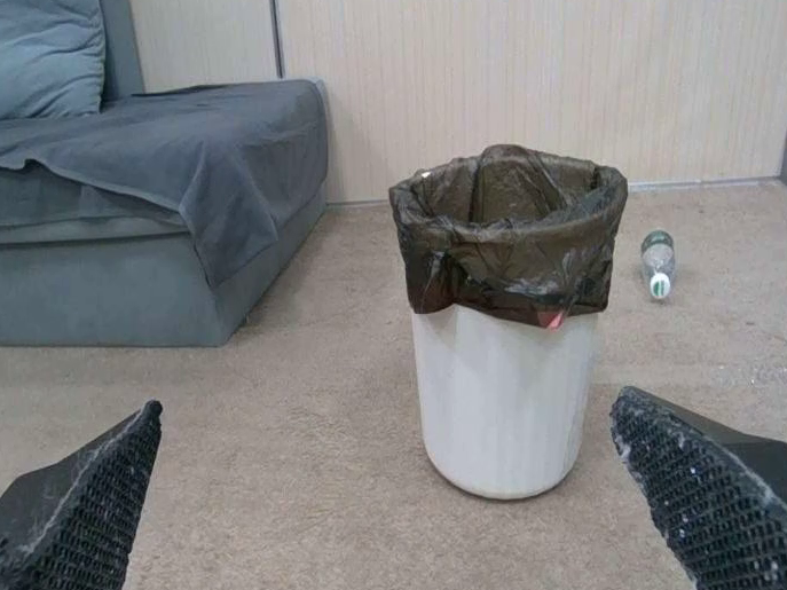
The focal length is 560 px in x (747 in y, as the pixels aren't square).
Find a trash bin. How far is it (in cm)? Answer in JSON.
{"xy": [525, 380], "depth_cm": 53.7}
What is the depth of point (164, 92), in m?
1.560
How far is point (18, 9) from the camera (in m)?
1.276
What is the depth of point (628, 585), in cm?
45.4
